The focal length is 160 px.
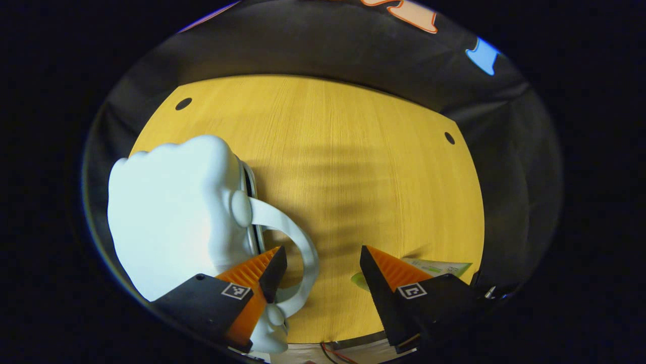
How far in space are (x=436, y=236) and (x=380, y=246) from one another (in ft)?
0.587

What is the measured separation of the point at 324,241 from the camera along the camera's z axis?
26.9cm

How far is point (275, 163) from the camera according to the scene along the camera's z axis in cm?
29.2

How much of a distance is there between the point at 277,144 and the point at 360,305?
1.367ft

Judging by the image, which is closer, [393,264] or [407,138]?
[393,264]

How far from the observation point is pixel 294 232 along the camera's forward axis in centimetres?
15.1

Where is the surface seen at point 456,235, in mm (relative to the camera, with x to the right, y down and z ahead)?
(401, 172, 337)

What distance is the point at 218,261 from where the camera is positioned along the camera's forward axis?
0.297 ft

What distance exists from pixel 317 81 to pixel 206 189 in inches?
18.14

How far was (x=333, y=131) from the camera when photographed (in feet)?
1.121

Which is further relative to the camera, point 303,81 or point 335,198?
point 303,81

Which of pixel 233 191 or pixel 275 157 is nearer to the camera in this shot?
pixel 233 191

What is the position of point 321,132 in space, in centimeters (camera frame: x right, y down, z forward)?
(-0.3, -12.9, 33.4)

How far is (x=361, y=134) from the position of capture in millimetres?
356

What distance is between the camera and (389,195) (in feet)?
1.061

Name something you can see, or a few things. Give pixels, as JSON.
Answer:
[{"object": "closed case", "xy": [171, 222]}]

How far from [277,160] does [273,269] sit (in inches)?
9.04

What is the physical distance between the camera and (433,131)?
1.438 feet
